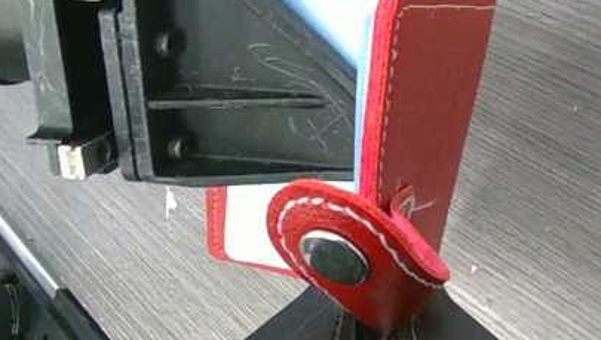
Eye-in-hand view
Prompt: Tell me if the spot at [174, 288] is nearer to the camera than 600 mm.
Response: yes

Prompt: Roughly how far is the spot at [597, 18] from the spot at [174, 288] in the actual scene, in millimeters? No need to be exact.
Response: 267 mm

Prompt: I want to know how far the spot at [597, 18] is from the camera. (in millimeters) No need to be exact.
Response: 240 mm

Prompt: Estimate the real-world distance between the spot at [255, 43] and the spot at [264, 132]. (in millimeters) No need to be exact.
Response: 25 mm

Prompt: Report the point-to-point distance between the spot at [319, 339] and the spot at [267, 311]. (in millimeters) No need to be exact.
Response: 250 mm

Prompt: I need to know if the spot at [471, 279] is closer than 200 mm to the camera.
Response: no

